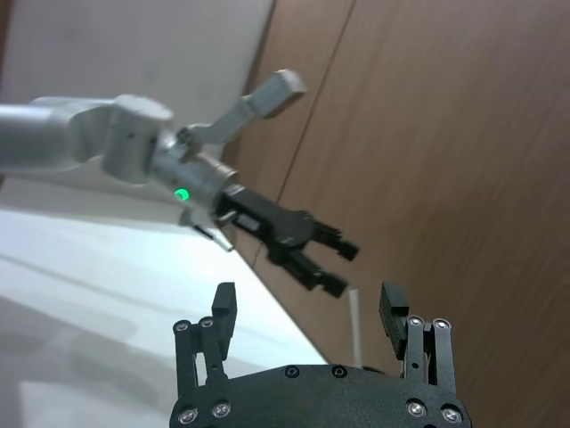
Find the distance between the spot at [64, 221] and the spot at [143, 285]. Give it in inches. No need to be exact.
10 in.
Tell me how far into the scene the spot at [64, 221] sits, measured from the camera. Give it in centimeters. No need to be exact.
71 cm.
